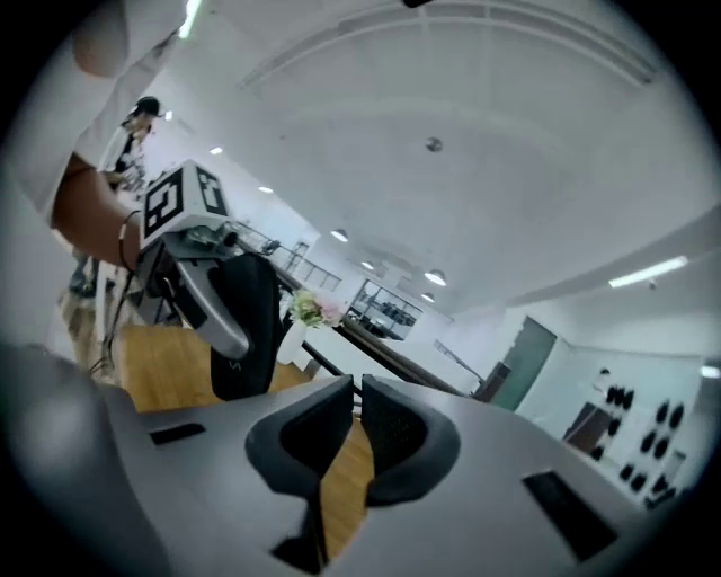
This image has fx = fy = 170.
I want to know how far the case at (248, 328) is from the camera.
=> 14 centimeters
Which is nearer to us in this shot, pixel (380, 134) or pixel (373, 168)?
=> Pixel (380, 134)
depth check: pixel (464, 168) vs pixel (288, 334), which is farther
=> Pixel (464, 168)
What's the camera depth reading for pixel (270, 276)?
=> 14 centimeters
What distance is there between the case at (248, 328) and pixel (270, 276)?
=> 5 centimeters
